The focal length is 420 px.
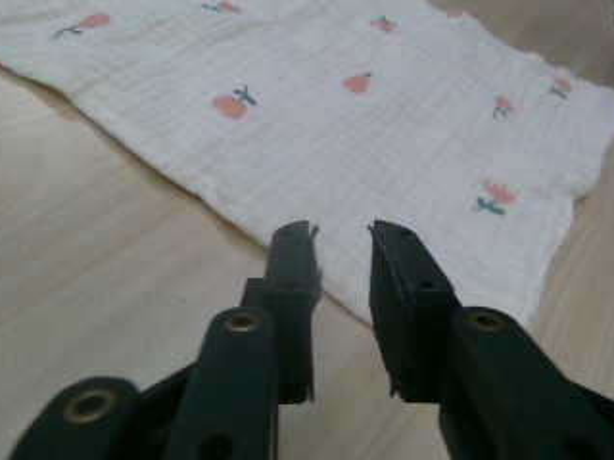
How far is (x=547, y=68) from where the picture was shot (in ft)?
1.039

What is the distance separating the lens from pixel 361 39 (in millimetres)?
276

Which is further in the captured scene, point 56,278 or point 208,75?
point 208,75

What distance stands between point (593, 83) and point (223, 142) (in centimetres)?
29.7

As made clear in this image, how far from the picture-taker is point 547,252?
7.83 inches

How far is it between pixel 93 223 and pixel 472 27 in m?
0.315

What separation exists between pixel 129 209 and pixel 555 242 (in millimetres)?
195

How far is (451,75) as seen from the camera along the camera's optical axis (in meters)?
0.275

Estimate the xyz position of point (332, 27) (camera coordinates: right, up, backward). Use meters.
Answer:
(0.017, 0.135, -0.276)

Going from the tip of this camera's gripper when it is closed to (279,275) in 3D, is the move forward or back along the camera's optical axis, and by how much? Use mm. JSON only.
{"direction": "back", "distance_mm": 32}

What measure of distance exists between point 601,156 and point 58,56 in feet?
1.025

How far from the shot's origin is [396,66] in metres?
0.267

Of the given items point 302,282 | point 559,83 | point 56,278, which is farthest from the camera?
point 559,83

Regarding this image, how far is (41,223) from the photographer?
5.75 inches

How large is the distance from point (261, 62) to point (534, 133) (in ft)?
0.561

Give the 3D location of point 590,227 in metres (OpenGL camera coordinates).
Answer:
(0.147, 0.002, -0.217)

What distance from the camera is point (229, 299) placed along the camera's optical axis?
0.484ft

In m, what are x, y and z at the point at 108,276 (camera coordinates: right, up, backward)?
(-0.068, -0.016, -0.141)

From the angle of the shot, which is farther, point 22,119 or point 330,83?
point 330,83

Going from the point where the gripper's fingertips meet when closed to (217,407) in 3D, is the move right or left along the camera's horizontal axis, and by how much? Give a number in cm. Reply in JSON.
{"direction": "left", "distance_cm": 2.0}

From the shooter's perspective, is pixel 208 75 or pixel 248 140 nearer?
pixel 248 140

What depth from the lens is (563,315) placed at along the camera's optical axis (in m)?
0.179

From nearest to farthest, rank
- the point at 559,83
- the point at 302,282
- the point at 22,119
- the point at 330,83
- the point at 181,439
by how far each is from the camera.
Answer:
the point at 181,439
the point at 302,282
the point at 22,119
the point at 330,83
the point at 559,83

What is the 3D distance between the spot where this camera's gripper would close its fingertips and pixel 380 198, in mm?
87

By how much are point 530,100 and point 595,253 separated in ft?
0.406

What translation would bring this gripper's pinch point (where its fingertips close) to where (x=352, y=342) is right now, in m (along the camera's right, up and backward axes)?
(0.008, -0.033, -0.036)

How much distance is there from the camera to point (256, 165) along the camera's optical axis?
0.187 metres
